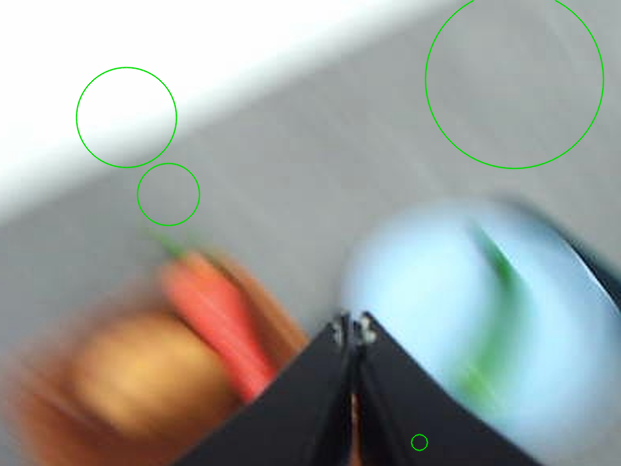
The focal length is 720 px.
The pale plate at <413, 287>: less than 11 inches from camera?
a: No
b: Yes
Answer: a
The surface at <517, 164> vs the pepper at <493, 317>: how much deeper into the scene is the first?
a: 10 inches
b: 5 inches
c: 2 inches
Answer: b
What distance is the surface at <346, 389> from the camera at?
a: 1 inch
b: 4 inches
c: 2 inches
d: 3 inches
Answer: b
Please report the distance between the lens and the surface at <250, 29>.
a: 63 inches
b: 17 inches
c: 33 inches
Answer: c
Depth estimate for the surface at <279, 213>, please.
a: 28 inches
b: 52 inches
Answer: a
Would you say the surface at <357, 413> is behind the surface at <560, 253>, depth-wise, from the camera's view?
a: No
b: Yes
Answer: a
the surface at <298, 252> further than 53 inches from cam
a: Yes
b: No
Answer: b
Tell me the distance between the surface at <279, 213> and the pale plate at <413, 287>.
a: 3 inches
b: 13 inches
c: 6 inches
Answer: c
